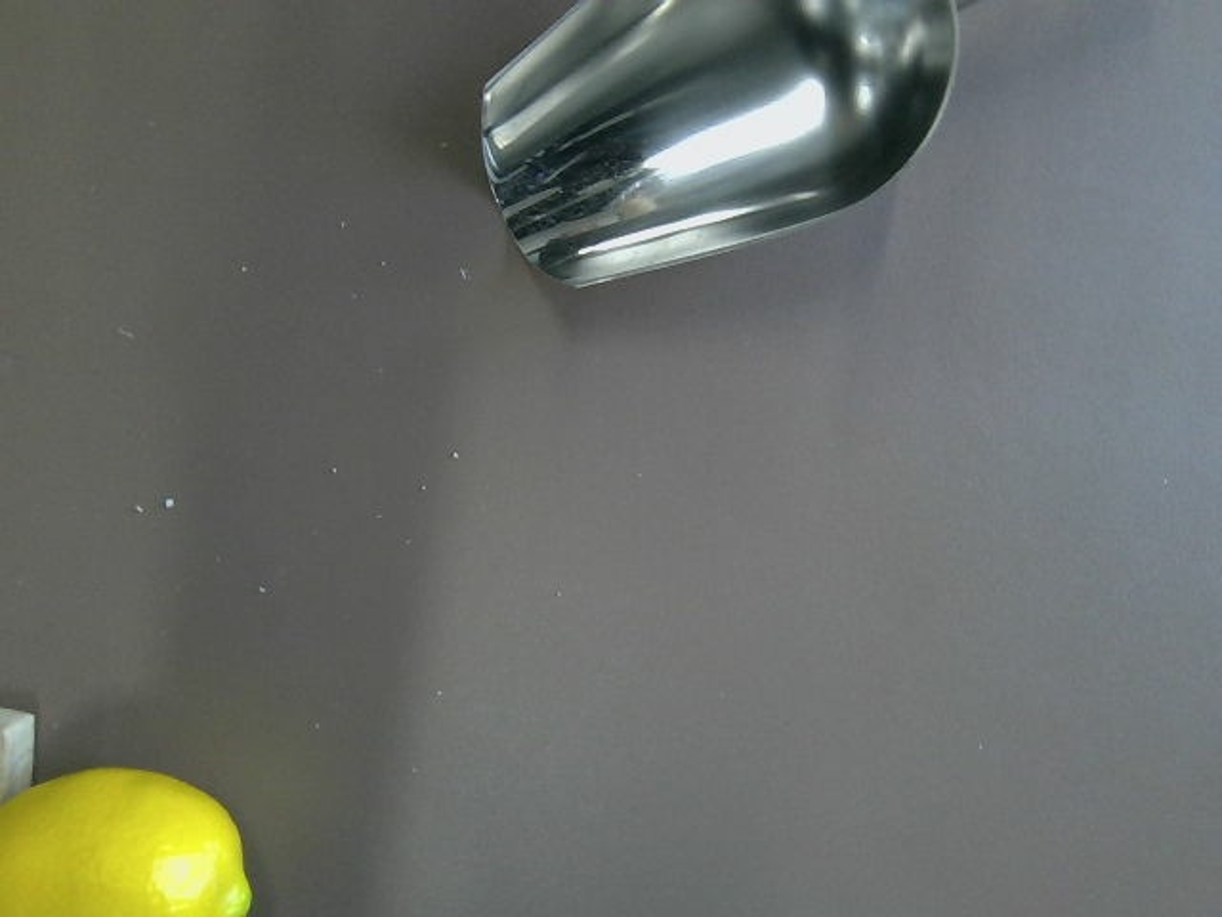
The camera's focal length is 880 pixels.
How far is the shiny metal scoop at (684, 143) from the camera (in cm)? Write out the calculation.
Actual span ≈ 13.6 cm
Edges: (484, 143), (923, 143)
Apparent span = 923 - 484 = 439 px
Depth = focal length · actual span / apparent span = 880 · 13.6 / 439 = 27.3 cm
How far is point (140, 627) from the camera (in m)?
0.32
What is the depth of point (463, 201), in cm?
30.3
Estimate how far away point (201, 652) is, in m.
0.32
